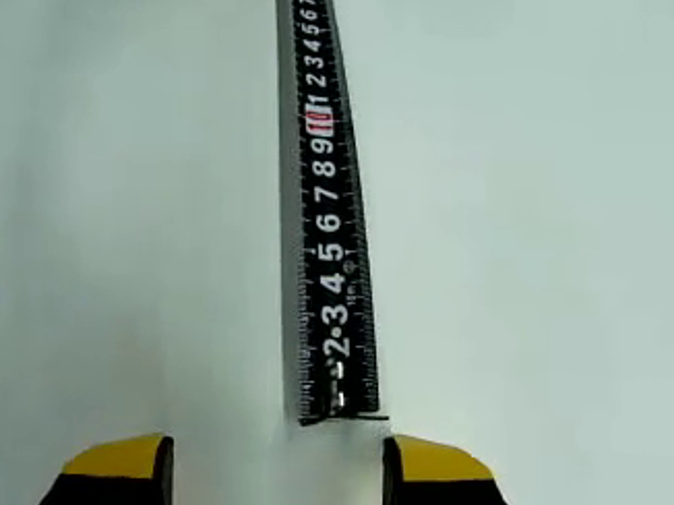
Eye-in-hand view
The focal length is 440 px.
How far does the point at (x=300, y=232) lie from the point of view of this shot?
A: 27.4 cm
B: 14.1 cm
B
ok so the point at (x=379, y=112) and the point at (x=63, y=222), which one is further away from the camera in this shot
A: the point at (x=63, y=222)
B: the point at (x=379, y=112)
B
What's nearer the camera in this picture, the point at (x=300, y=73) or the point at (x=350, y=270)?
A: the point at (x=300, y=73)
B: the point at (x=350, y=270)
B
